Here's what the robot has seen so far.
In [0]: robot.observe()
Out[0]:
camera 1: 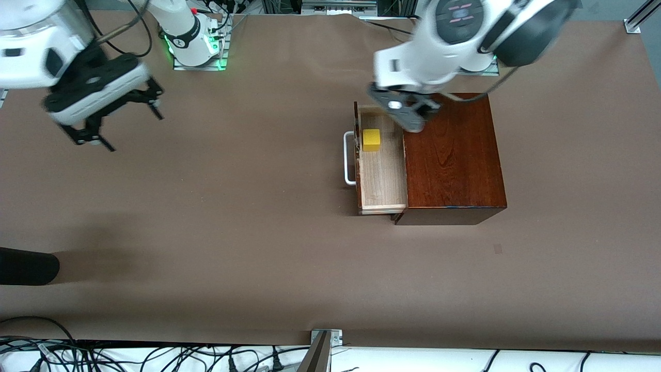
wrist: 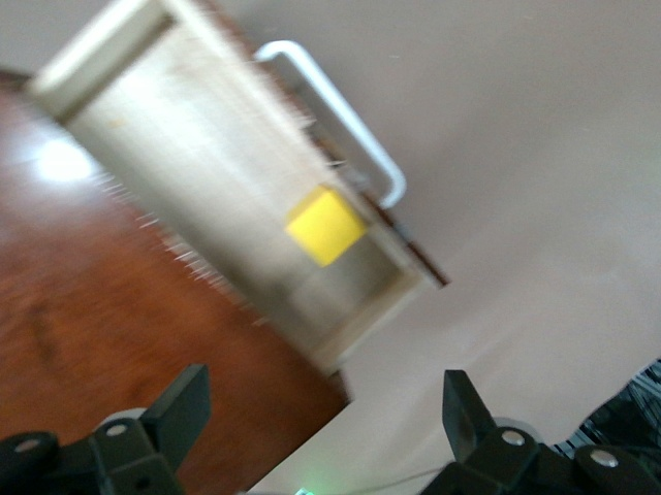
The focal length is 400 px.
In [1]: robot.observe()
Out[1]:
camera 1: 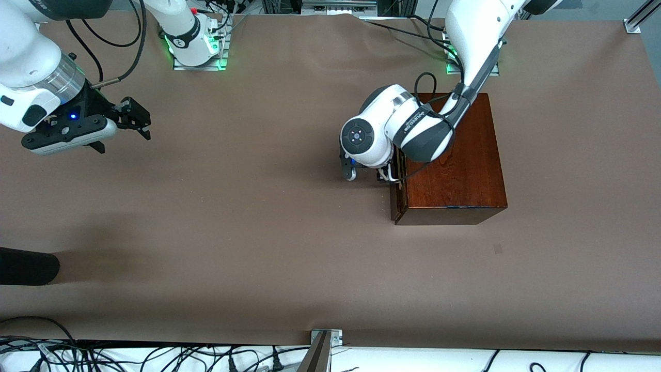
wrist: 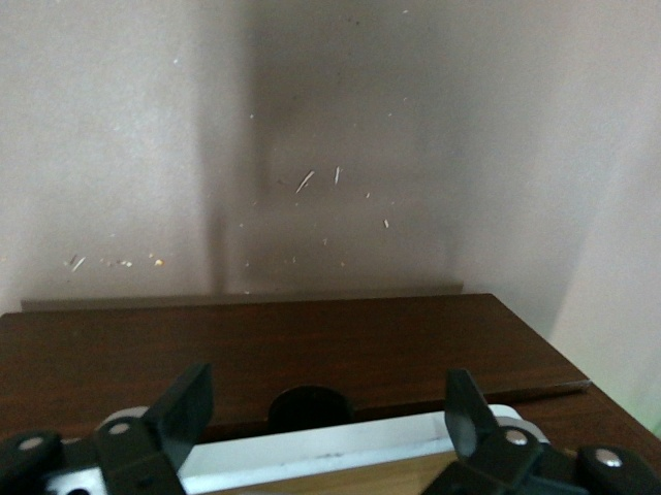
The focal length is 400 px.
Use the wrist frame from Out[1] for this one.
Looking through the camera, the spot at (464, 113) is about 26 cm away.
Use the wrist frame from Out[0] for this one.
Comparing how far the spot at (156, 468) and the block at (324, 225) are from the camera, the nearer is the spot at (156, 468).
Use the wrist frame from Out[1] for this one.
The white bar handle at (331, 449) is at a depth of 14 cm.
